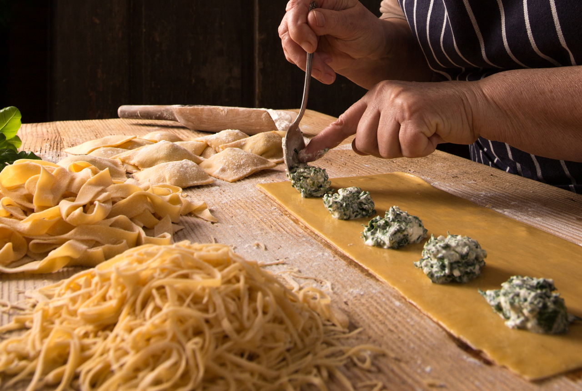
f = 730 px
What is the longest dimension of the square ravioli at pixel <234, 164>? A rough figure will do.
Answer:
I'd say 3 inches.
